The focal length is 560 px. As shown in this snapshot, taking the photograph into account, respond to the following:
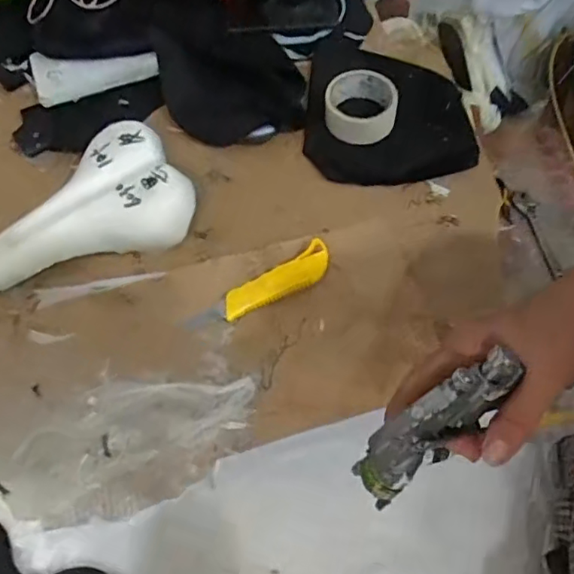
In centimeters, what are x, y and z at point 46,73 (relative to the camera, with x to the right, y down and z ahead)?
(-32.6, -29.1, 77.2)

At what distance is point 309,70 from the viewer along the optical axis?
789 millimetres

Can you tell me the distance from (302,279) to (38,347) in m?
0.290

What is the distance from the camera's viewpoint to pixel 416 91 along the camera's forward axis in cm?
72.7

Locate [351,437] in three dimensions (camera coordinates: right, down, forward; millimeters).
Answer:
(65, 148, 563)

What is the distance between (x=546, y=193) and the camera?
1.491 m

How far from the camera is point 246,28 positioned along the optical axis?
77.1cm

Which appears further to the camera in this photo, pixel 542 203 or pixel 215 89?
pixel 542 203

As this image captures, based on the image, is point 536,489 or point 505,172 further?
point 505,172

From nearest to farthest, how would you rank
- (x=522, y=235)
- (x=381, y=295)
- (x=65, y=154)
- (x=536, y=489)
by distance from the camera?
1. (x=536, y=489)
2. (x=381, y=295)
3. (x=65, y=154)
4. (x=522, y=235)

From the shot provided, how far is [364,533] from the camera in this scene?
1.755 feet

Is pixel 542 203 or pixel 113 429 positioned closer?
pixel 113 429

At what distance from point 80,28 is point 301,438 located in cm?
63.2

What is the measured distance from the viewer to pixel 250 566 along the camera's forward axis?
52.9cm

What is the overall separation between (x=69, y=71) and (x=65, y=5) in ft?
0.324

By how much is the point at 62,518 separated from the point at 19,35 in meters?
0.629

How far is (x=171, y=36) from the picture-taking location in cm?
74.9

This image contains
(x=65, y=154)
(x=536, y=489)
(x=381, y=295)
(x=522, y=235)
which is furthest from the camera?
(x=522, y=235)

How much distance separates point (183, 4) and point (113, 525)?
0.632 metres

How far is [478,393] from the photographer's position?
314 mm

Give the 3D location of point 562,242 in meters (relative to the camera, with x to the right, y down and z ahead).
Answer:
(0.739, -0.119, 1.475)

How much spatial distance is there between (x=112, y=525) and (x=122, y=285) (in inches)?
9.59

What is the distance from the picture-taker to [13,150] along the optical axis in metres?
0.729
